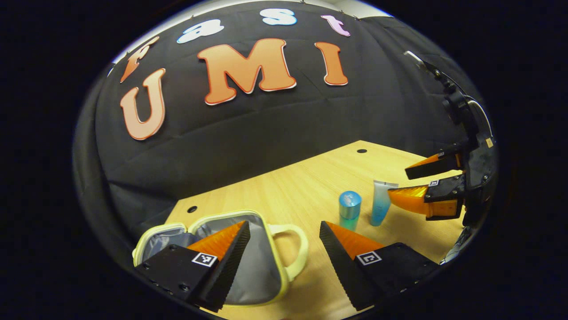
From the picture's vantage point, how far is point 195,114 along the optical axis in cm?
44.6

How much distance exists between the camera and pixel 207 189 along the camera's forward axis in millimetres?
614

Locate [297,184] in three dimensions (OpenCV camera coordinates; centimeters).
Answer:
(4.9, 9.5, 51.6)

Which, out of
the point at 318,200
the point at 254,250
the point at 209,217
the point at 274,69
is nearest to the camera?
the point at 254,250

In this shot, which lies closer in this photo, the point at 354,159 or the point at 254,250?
the point at 254,250

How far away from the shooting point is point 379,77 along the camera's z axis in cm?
49.2

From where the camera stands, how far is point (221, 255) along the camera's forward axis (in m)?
0.069

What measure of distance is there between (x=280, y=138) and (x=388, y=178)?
0.473 meters

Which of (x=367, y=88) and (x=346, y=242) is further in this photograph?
(x=367, y=88)

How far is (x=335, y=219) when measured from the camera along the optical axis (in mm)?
302

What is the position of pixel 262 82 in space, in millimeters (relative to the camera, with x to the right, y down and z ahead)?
(-87, -359, 477)

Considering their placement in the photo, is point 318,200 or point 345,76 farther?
point 345,76

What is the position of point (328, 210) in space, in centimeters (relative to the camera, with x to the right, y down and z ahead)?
(11.8, 14.7, 33.9)

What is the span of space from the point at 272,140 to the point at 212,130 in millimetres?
260

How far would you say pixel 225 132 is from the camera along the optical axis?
20.74 inches

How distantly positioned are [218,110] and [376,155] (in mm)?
710

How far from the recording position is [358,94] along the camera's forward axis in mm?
621

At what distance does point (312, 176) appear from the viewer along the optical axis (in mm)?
543

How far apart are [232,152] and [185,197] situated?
39.1 cm

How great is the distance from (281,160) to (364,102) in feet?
1.959

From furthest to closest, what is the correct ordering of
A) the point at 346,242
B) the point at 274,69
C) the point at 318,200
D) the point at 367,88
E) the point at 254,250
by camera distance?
the point at 367,88, the point at 274,69, the point at 318,200, the point at 254,250, the point at 346,242

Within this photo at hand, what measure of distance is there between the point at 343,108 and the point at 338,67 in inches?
10.15

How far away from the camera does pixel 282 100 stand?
1.772 ft
